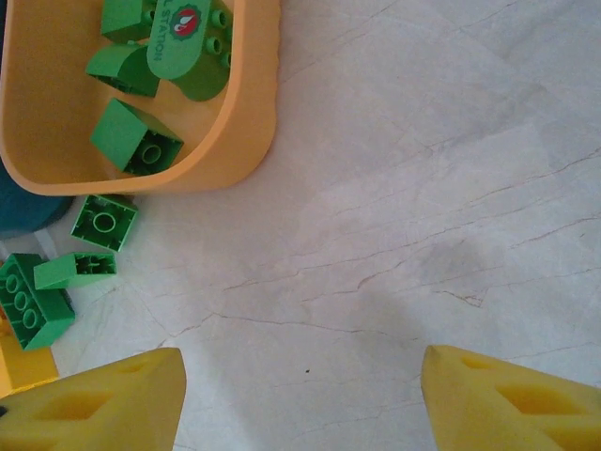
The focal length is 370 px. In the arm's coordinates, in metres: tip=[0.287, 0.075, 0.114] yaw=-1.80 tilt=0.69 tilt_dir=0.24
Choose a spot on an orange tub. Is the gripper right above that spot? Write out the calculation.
Orange tub: at (53, 103)
Going straight down, the gripper lands at: (373, 322)
Gap right in the image: about -0.191 m
Gap up in the image: about 0.137 m
Image right, in the arm's axes = (cos(yaw), sin(yaw)) = (cos(-1.80), sin(-1.80)) = (-0.227, -0.974)
Image up, in the arm's axes = (-sin(yaw), cos(yaw)) = (0.974, -0.227)
Move = gap right * image right + gap up * image up = -0.191 * (-0.227, -0.974) + 0.137 * (0.974, -0.227) = (0.177, 0.155) m
Goal = tip + move = (0.287, 0.075) + (0.177, 0.155) = (0.464, 0.230) m
Distance to move = sqrt(0.177^2 + 0.155^2) = 0.235 m
Lined up (within 0.02 m)? 0.235 >= 0.02, so no
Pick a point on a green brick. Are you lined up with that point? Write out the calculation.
Green brick: at (73, 270)
Going straight down, the gripper lands at: (373, 322)
Gap right in the image: about -0.178 m
Gap up in the image: about 0.030 m
Image right, in the arm's axes = (cos(yaw), sin(yaw)) = (cos(-1.80), sin(-1.80)) = (-0.227, -0.974)
Image up, in the arm's axes = (-sin(yaw), cos(yaw)) = (0.974, -0.227)
Move = gap right * image right + gap up * image up = -0.178 * (-0.227, -0.974) + 0.030 * (0.974, -0.227) = (0.070, 0.167) m
Goal = tip + move = (0.287, 0.075) + (0.070, 0.167) = (0.357, 0.242) m
Distance to move = sqrt(0.070^2 + 0.167^2) = 0.181 m
Lined up (within 0.02 m)? 0.181 >= 0.02, so no
